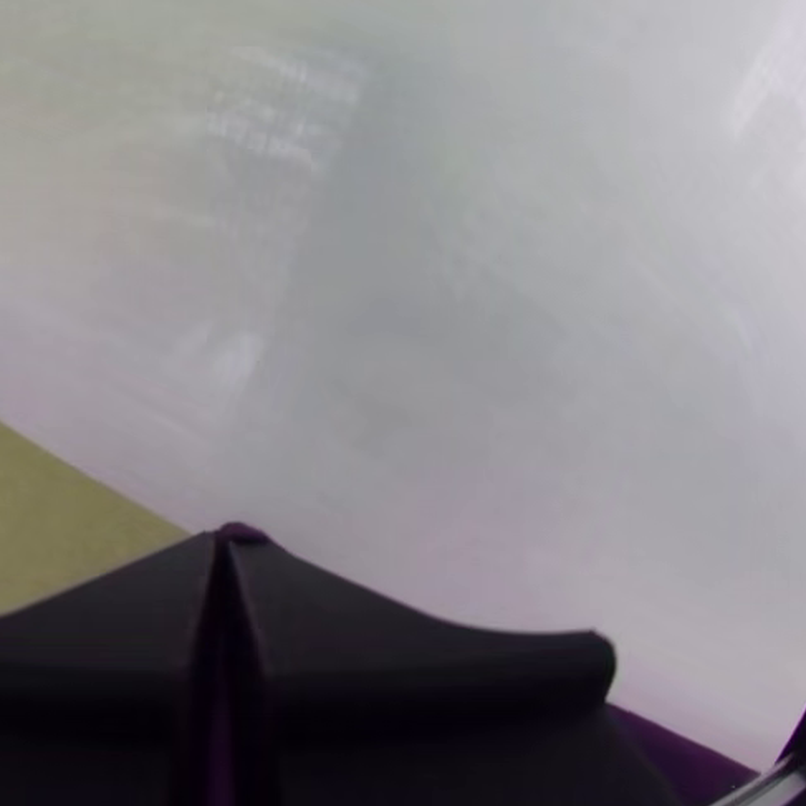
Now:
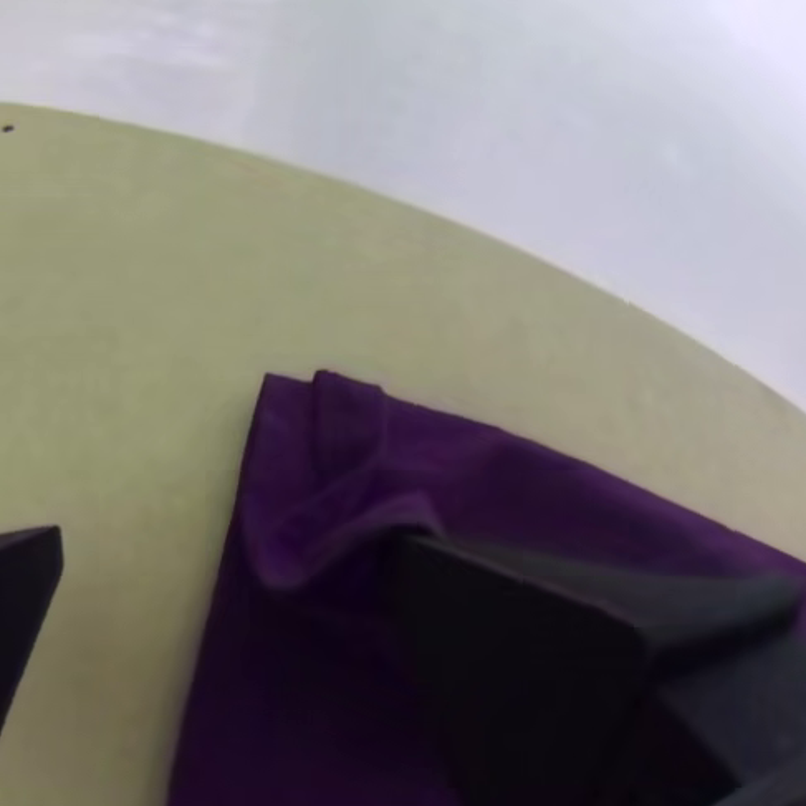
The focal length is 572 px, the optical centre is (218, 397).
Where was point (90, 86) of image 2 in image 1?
[57, 302]
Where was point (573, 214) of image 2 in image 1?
[618, 561]
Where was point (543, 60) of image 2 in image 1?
[639, 393]
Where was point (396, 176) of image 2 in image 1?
[409, 491]
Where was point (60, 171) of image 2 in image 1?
out of view
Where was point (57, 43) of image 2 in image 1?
[22, 241]
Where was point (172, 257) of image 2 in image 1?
hidden
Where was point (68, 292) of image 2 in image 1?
out of view
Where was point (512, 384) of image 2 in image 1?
out of view
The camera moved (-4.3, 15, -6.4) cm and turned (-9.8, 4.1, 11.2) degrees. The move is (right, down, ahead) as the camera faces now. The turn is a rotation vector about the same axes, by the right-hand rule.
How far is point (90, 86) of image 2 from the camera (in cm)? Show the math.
Match in image 1: (57, 302)
Lens distortion: too large to triangulate
Estimated depth: about 39.6 cm
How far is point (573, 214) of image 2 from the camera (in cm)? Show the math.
Match in image 1: (618, 561)
Lens distortion: too large to triangulate
Estimated depth: about 37.5 cm
